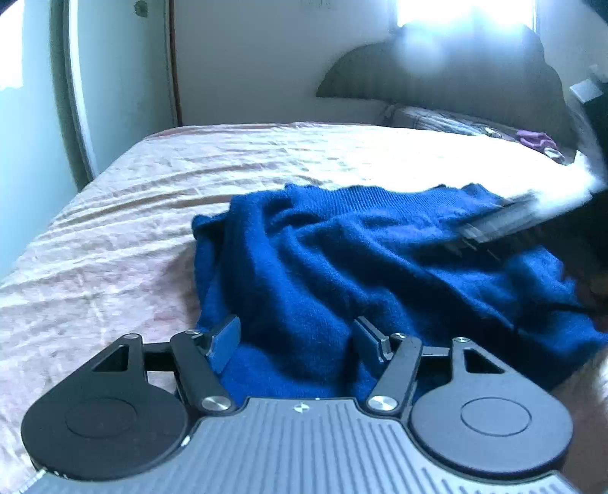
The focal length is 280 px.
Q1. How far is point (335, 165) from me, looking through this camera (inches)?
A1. ~15.8 inches.

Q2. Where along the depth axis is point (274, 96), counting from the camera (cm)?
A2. ~127.5 centimetres.

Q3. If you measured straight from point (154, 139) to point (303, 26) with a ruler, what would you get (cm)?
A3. ~104.3 centimetres.

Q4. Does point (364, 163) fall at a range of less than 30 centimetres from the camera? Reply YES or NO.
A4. NO.

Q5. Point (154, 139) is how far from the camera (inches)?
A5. ~21.6 inches.

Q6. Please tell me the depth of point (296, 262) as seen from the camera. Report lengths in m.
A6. ~0.197 metres.

